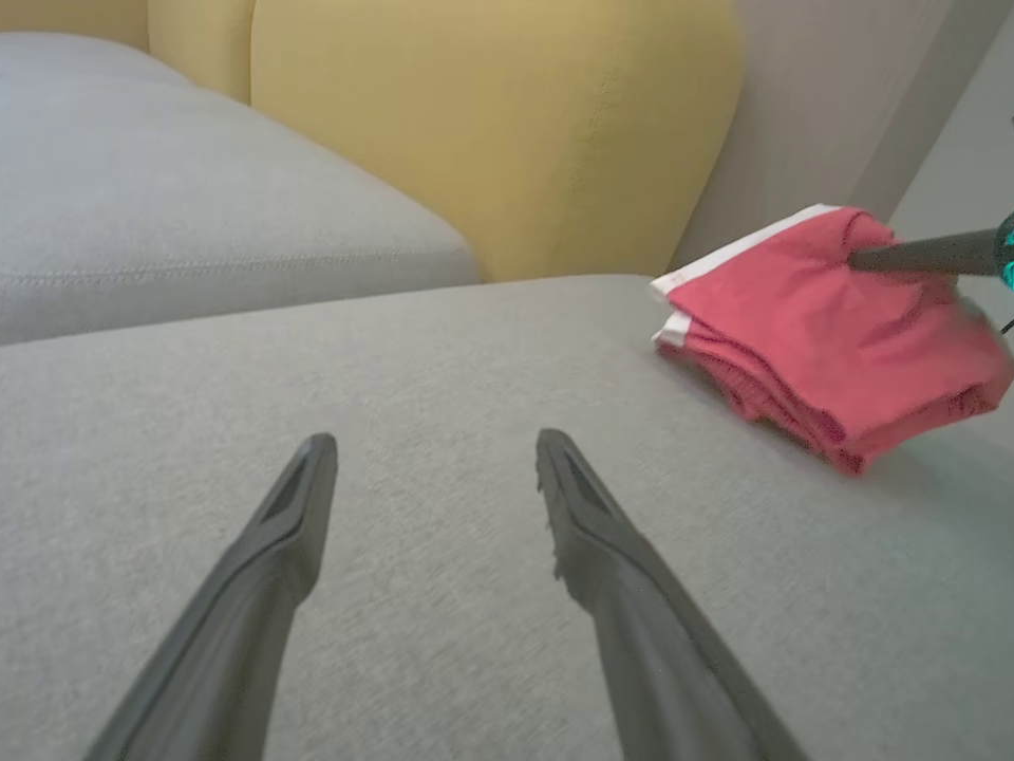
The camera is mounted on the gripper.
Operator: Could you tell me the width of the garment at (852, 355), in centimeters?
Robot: 14.4 cm.
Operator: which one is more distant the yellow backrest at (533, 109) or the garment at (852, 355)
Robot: The yellow backrest.
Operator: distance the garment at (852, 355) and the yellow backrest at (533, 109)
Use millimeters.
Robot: 490 mm.
